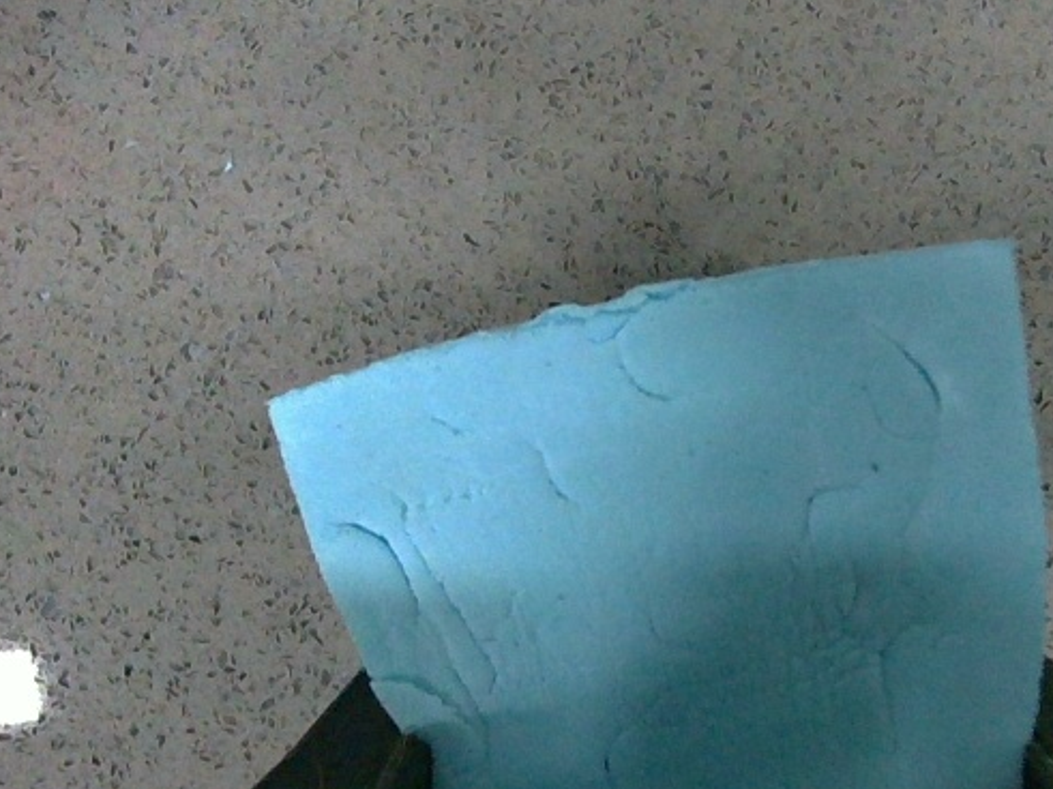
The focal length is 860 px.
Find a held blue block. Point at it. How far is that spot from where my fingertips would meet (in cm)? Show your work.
Where the fingertips would meet: pixel (696, 577), depth ≈ 10.2 cm
Held blue block: pixel (698, 582), depth ≈ 7.0 cm
Forward = object depth - fingertip depth = 7.0 - 10.2 = -3.2 cm
Right of the fingertips ≈ -0.3 cm
Down from the fingertips ≈ -0.5 cm
Distance = √(forward² + right² + down²) = √((-3.2)² + (-0.3)² + (-0.5)²) = 3.3 cm
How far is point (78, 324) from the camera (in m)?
0.197
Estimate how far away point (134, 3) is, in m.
0.200
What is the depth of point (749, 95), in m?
0.199
